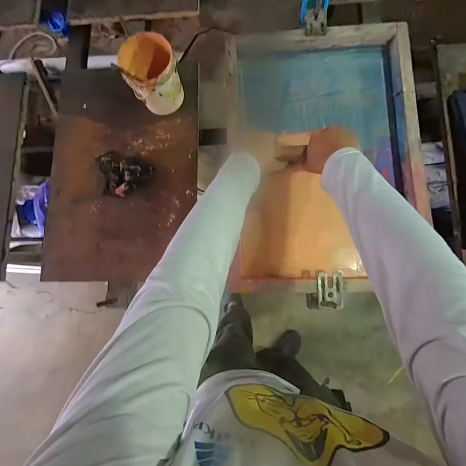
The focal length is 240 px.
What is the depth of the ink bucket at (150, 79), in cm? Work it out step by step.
Endpoints: (132, 34), (172, 113)
Real span ≈ 21.8 cm
Apparent span = √((172 − 132)² + (113 − 34)²) = 89 px
Depth = focal length × real span ÷ apparent span = 240 × 21.8 ÷ 89 = 58.8 cm
